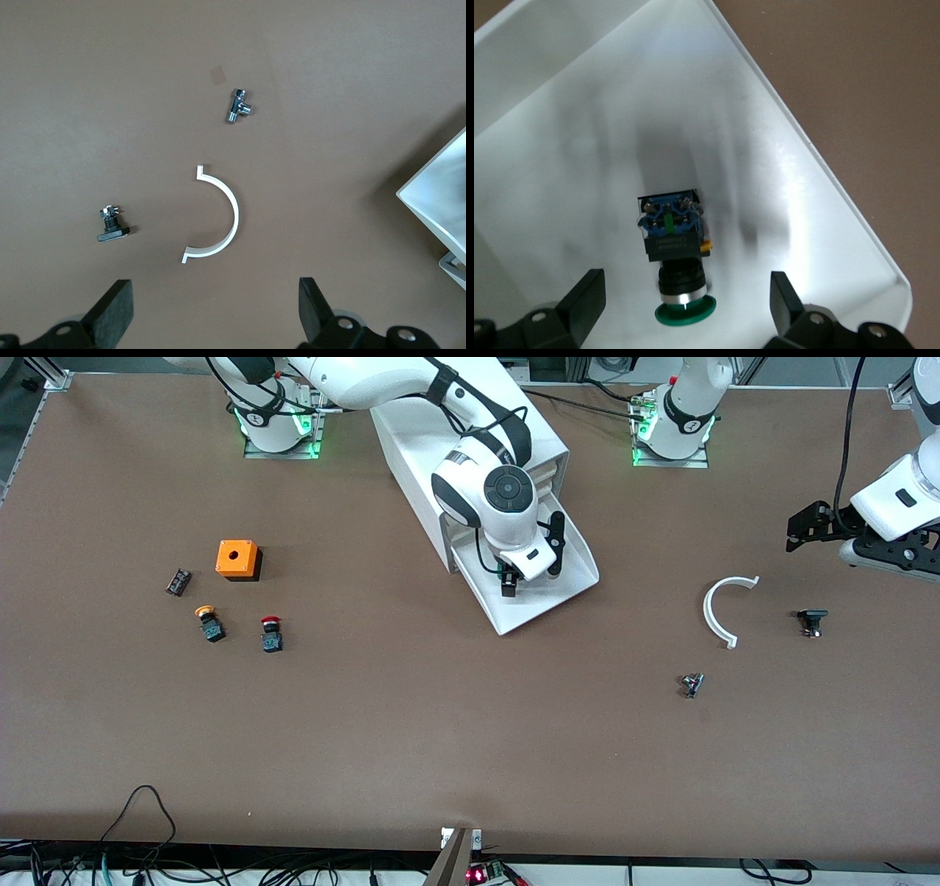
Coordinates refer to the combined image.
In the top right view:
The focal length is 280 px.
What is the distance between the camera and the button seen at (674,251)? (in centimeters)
around 16.6 cm
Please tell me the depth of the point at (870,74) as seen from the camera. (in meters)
around 0.240 m
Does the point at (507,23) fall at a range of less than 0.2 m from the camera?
yes
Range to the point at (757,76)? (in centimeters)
around 18.8 cm
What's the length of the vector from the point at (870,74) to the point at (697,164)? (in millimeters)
around 174 mm
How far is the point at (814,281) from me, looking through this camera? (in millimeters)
around 192 mm
